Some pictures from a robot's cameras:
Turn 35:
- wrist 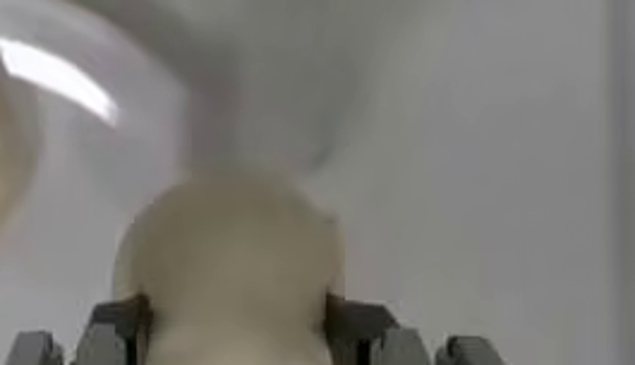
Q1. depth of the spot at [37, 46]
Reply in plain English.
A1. The spot at [37, 46] is at a depth of 36.2 cm.

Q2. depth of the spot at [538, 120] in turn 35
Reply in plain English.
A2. The spot at [538, 120] in turn 35 appears at a camera distance of 44.0 cm.

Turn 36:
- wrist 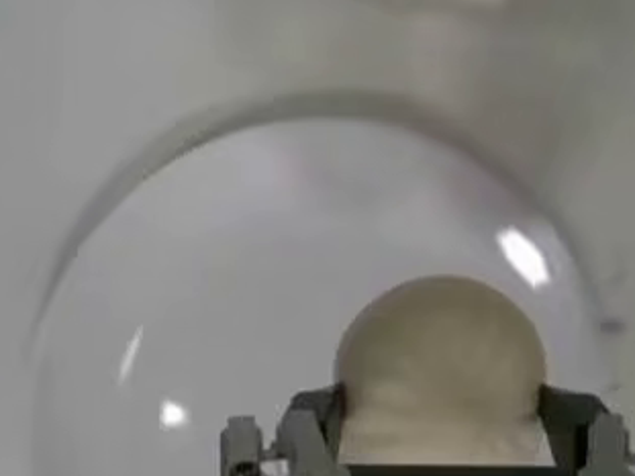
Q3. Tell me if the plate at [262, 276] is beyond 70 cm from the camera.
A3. no

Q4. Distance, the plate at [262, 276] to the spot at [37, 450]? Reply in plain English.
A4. The real-world distance between the plate at [262, 276] and the spot at [37, 450] is approximately 15.3 cm.

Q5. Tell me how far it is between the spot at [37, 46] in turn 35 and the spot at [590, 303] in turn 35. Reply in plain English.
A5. In the real scene, the spot at [37, 46] in turn 35 and the spot at [590, 303] in turn 35 are separated by 30.6 cm, point to point.

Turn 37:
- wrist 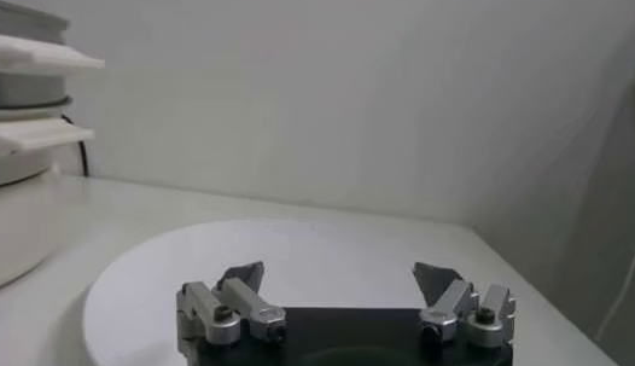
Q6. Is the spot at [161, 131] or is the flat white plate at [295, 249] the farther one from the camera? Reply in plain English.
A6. Of the spot at [161, 131] and the flat white plate at [295, 249], the camera is farther from the spot at [161, 131].

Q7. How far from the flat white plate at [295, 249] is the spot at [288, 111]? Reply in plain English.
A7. The flat white plate at [295, 249] lies at a distance from the spot at [288, 111] of about 25.0 cm.

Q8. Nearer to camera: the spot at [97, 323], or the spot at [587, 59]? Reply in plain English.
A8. Between the spot at [97, 323] and the spot at [587, 59], the one closer to the camera is the spot at [97, 323].

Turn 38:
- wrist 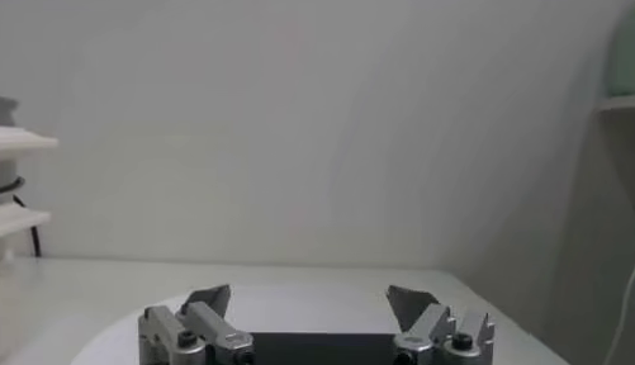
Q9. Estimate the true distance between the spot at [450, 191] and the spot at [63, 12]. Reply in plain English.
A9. The distance separating the spot at [450, 191] and the spot at [63, 12] is roughly 62.9 cm.

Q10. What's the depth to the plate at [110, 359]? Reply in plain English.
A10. Measured from the camera, the plate at [110, 359] is 31.0 cm away.

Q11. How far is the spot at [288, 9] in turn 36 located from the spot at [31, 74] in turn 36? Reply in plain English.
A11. The spot at [31, 74] in turn 36 lies at a distance from the spot at [288, 9] in turn 36 of about 14.8 cm.

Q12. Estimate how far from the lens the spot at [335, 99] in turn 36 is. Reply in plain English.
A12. Seen from the camera, the spot at [335, 99] in turn 36 lies at a depth of 40.1 cm.

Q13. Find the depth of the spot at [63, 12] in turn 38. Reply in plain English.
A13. The distance between the lens and the spot at [63, 12] in turn 38 is 55.9 cm.

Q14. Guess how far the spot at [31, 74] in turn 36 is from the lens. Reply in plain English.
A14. The distance from the camera to the spot at [31, 74] in turn 36 comes out to 39.7 cm.

